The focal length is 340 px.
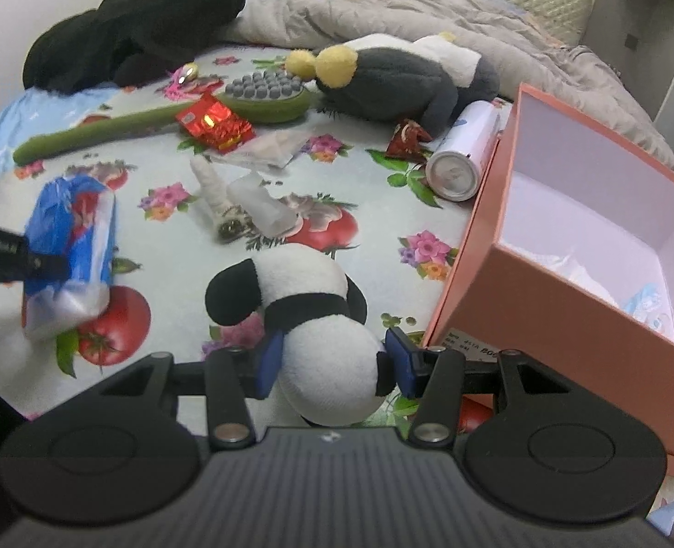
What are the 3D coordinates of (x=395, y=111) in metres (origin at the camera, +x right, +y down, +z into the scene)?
(0.071, -0.195, 0.376)

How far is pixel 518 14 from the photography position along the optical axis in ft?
2.491

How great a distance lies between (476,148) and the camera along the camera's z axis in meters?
0.320

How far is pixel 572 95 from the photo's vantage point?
51.4 cm

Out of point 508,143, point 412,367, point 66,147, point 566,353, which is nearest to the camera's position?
point 412,367

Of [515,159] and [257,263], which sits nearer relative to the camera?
[257,263]

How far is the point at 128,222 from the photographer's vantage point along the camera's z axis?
27.4 cm

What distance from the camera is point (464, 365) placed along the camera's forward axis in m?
0.087

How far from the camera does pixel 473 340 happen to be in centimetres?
16.6

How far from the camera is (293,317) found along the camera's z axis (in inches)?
5.41

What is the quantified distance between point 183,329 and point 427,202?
0.258 m

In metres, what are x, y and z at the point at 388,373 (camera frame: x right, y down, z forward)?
(0.018, 0.036, 0.118)

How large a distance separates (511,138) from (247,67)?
493mm

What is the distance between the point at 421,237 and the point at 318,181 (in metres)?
0.118

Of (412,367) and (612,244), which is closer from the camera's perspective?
(412,367)

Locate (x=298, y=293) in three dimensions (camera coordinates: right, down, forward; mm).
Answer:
(-17, 8, 146)

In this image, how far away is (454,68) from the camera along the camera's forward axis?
0.387 metres

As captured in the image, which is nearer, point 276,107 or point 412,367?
point 412,367

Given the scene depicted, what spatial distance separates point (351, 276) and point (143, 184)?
236mm

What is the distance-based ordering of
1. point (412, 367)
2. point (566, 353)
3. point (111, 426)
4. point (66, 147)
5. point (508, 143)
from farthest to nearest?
point (66, 147) → point (508, 143) → point (566, 353) → point (412, 367) → point (111, 426)

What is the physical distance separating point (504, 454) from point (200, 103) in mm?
448

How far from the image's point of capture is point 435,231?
0.312 metres

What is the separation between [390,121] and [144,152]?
0.314 metres
